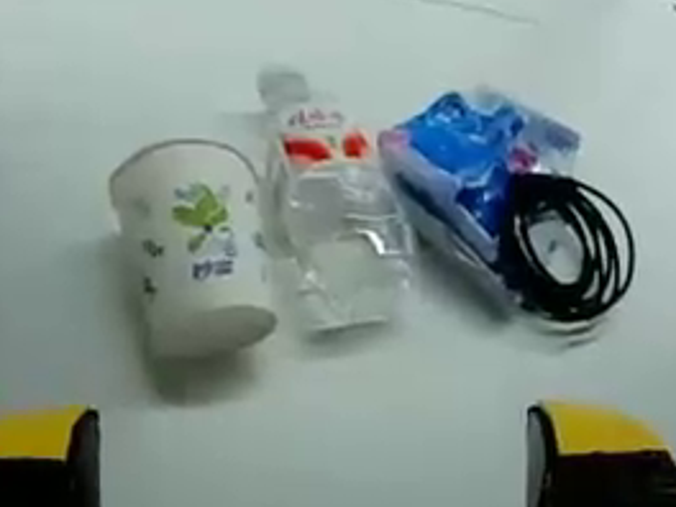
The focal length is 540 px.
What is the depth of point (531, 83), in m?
0.553
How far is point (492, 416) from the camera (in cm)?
24.7
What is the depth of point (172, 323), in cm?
20.3
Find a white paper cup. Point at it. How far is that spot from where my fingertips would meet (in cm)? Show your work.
Where the fingertips would meet: at (301, 385), depth ≈ 12.4 cm
White paper cup: at (183, 193), depth ≈ 22.0 cm
Ahead = object depth − fingertip depth = 22.0 − 12.4 = 9.6 cm
Right of the fingertips ≈ -5.1 cm
Down from the fingertips ≈ -4.4 cm
Straight-line distance = √(ahead² + right² + down²) = √(9.6² + (-5.1)² + (-4.4)²) = 11.7 cm
